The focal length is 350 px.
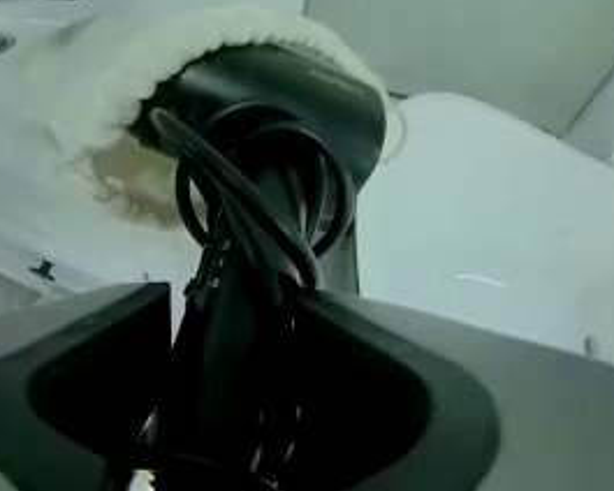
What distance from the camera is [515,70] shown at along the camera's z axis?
29.16 inches

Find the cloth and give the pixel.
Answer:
[170,49]

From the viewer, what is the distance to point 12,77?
1.235 ft

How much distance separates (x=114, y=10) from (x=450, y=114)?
604 mm

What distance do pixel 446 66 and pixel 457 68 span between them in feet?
0.099

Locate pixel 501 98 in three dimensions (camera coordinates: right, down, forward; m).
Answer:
(0.521, -0.342, 0.821)

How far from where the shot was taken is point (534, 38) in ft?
2.158

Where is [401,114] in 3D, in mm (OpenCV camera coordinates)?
(147, -186, 496)

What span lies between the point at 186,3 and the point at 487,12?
63.6cm

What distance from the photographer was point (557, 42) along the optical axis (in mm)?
660

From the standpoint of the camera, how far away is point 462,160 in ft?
2.124

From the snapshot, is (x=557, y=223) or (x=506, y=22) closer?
(x=506, y=22)

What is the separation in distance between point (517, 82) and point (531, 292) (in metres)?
0.507

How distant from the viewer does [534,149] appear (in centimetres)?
69.0

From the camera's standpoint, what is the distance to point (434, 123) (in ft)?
1.818

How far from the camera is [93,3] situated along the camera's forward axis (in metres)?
0.401
